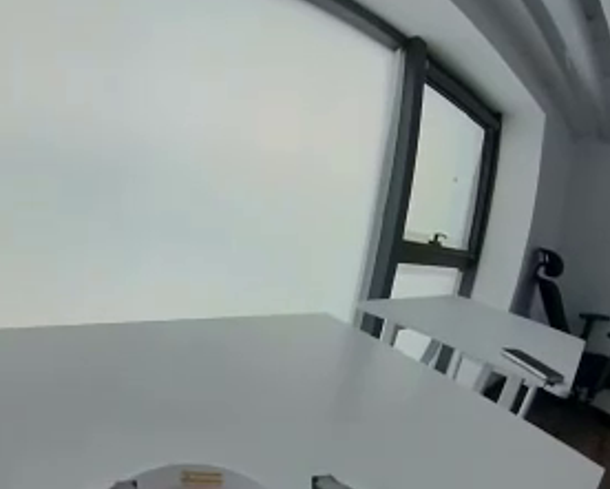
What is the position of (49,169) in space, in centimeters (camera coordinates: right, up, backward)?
(-60.1, 21.6, -67.5)

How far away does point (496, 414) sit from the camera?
44.5cm

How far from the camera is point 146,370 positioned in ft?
1.26

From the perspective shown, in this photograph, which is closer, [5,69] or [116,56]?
[5,69]

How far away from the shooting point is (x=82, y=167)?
728 millimetres

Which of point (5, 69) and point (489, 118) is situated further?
point (489, 118)

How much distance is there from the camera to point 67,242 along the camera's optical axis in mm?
721

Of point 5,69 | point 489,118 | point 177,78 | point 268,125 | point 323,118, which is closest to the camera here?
point 5,69

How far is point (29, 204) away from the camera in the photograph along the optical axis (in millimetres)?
651

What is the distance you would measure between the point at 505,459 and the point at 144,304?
90.1 cm

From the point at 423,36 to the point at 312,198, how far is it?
826 millimetres

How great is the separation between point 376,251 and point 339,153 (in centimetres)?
44.1

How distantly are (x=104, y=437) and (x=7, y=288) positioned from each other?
675 mm

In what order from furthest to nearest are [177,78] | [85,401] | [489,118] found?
[489,118]
[177,78]
[85,401]

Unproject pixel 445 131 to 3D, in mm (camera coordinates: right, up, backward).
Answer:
(685, 556, -1659)

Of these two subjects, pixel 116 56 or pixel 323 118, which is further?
pixel 323 118

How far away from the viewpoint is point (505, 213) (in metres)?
1.91

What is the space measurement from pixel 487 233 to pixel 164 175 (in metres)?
1.83

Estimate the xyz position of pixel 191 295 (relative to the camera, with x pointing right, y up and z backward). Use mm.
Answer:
(-347, -150, -977)

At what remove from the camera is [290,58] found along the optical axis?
108.6cm

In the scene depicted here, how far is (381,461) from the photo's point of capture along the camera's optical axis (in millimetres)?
306

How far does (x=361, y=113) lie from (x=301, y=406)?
3.922 feet

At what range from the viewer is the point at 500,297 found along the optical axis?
190.9 centimetres
